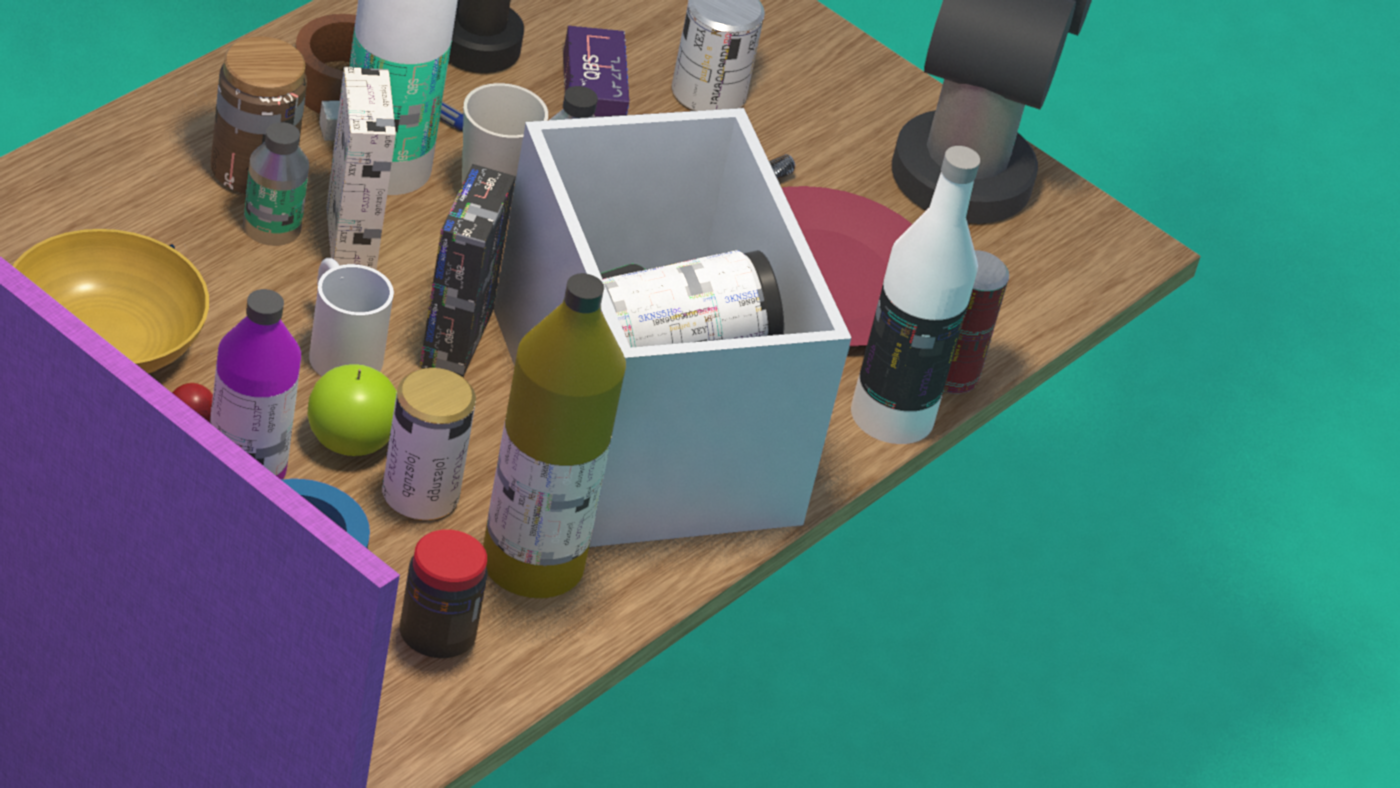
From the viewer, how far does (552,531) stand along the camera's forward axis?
10.142 ft

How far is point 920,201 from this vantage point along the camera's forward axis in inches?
141.66

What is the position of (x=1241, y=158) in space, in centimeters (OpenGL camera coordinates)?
(73.8, 32.1, -513.6)

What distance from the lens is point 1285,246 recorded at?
501.1 centimetres

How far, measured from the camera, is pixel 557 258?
10.483 feet

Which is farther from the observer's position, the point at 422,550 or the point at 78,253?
the point at 78,253

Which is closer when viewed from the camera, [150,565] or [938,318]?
[150,565]

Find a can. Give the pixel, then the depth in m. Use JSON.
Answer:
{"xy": [717, 53], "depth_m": 3.602}

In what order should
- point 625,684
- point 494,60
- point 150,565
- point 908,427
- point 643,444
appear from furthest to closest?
point 625,684
point 494,60
point 908,427
point 643,444
point 150,565

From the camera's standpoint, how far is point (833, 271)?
351.0cm

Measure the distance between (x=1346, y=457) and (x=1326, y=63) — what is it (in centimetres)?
82.4

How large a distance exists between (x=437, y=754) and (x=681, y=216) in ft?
2.001

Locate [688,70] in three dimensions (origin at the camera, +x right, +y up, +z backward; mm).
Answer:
(-11, 312, -3630)

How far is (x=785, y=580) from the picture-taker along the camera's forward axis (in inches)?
173.13

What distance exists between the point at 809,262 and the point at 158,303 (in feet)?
1.922

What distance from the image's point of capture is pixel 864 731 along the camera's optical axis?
4243 millimetres

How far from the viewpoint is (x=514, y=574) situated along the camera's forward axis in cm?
312.9

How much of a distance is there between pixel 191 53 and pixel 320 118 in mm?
1430
